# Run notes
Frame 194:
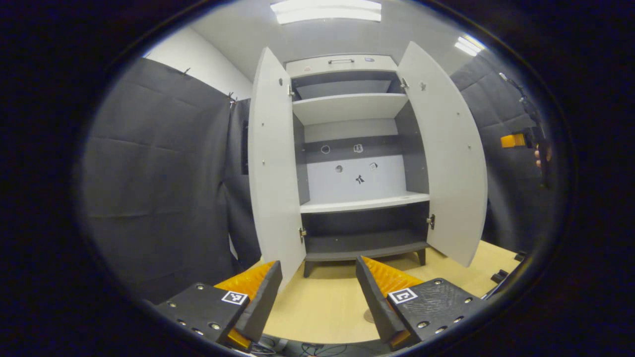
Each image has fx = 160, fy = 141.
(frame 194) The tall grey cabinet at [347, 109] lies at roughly 66.7 centimeters from the camera.
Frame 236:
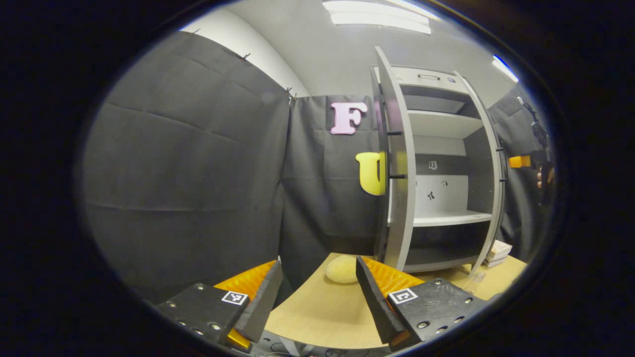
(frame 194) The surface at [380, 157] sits 77.7 centimeters from the camera.
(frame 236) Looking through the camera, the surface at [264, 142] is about 101.2 centimeters away.
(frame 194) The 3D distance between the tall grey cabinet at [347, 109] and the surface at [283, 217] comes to 60.3 centimeters.
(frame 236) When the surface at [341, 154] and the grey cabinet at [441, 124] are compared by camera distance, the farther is the surface at [341, 154].
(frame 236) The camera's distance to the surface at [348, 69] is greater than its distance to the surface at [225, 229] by 140.3 centimeters.
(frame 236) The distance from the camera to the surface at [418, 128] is 63.8 centimeters.
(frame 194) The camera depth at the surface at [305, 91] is 74.1 centimeters.
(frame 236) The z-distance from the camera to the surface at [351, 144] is 112.9 centimeters.
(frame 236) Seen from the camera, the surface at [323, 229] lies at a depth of 108.6 centimeters.
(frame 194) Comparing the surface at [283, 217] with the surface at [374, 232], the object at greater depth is the surface at [374, 232].
